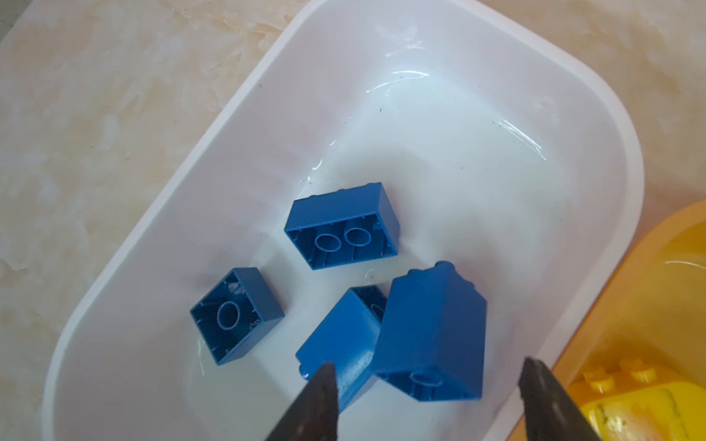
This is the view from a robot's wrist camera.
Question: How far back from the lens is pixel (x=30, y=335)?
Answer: 30.0 cm

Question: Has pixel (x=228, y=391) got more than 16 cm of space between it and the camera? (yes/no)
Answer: Yes

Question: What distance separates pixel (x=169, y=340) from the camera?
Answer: 23.7 cm

